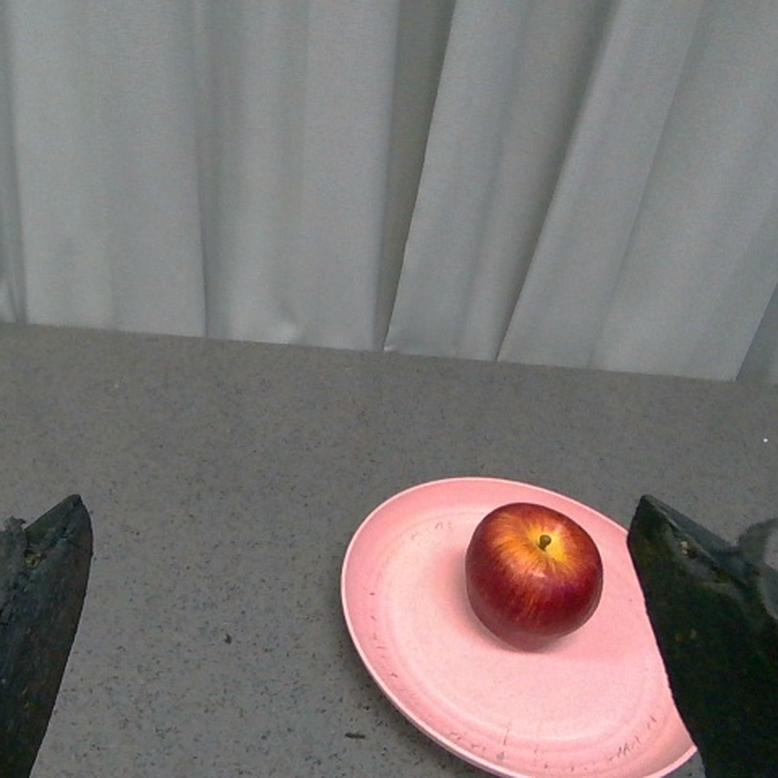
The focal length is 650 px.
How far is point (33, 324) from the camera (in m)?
0.76
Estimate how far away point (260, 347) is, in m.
0.73
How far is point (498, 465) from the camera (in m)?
0.57
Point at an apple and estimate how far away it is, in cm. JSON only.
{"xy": [534, 574], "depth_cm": 37.0}
